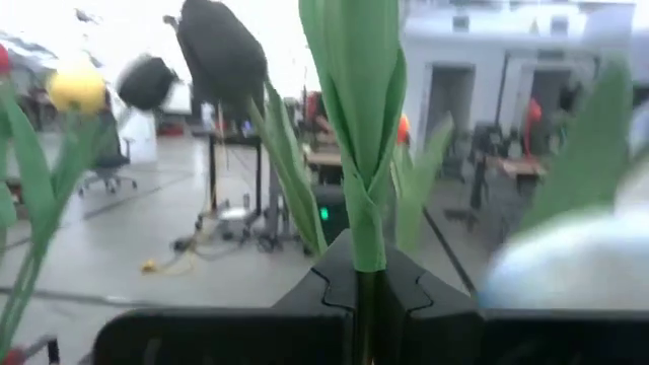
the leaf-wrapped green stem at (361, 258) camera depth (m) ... 0.08
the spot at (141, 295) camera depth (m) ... 2.11
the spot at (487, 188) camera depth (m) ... 3.35
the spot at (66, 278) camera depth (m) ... 2.26
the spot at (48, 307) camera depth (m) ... 1.94
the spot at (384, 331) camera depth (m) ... 0.07
